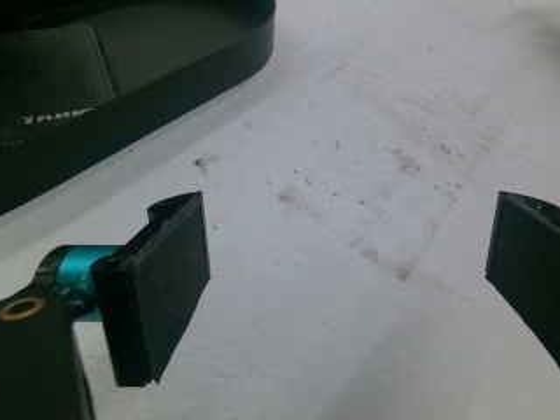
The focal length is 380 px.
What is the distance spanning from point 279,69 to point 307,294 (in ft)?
0.575

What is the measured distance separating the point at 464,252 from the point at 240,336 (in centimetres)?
11.4

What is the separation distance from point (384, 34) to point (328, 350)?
0.904 feet

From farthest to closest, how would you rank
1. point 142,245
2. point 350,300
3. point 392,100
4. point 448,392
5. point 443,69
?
point 443,69, point 392,100, point 350,300, point 448,392, point 142,245

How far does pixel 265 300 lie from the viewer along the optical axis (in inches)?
6.33

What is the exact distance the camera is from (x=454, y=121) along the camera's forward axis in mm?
247

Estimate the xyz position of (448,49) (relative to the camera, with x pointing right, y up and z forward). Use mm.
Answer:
(144, 137, 310)

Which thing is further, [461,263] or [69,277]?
[461,263]

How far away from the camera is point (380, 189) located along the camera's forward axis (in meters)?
0.204

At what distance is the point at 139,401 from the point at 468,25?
39.1 cm

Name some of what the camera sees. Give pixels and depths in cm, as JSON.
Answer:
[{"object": "black tray", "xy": [161, 97], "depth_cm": 21.3}, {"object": "stained white mat", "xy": [382, 217], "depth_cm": 19.2}]

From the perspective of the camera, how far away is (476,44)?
321 millimetres

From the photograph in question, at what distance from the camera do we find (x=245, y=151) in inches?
8.53

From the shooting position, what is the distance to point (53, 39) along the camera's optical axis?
248mm

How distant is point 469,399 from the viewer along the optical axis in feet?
0.453

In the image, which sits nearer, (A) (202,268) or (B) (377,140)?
(A) (202,268)

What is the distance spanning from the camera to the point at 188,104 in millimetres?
231

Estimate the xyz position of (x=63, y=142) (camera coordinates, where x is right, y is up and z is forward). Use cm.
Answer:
(-9.9, 3.1, 18.4)
